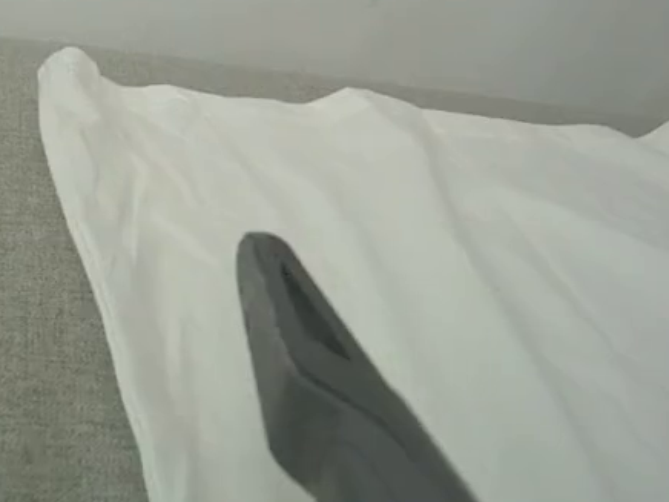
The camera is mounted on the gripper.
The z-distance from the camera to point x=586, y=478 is 199 mm.
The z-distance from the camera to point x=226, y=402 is 176 mm.
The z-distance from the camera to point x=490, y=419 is 201 mm.
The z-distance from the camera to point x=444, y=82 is 560 mm.
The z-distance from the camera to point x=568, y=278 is 260 mm.
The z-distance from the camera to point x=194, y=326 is 190 mm.
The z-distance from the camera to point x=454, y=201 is 277 mm.
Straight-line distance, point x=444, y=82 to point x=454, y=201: 303 mm.
